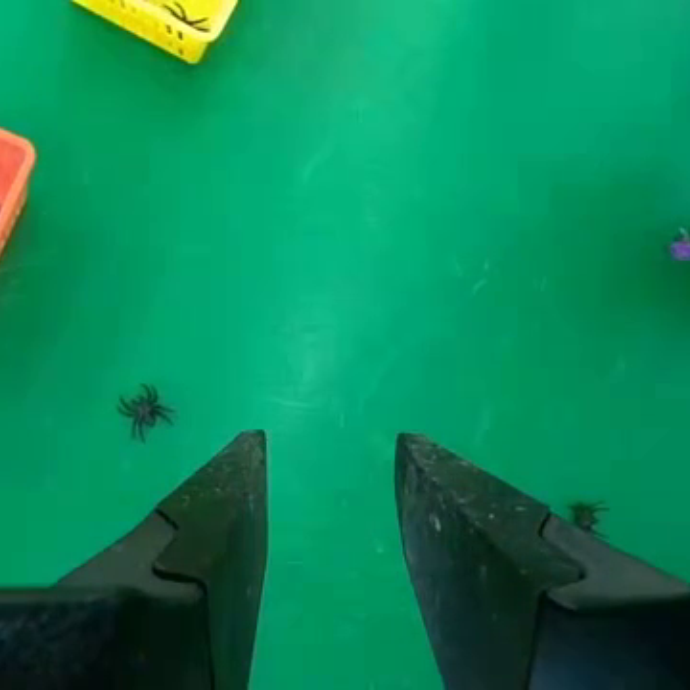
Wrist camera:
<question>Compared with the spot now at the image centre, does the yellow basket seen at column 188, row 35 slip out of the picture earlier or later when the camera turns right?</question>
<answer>earlier</answer>
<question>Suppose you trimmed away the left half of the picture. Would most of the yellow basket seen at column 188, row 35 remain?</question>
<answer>no</answer>
